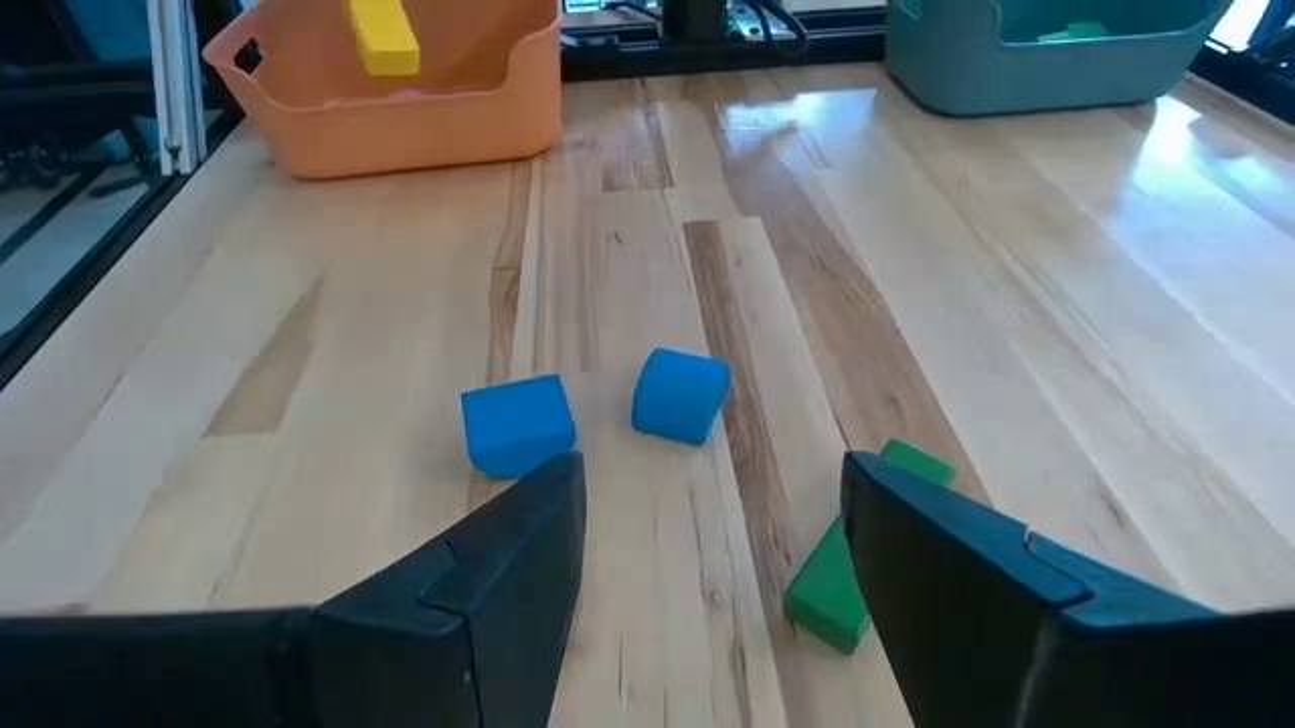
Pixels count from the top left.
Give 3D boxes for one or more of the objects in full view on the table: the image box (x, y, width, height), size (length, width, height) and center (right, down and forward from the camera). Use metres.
1. blue cube: [631, 348, 99, 97], [0.032, 0.031, 0.020], [0.013, 0.013, 0.259] m

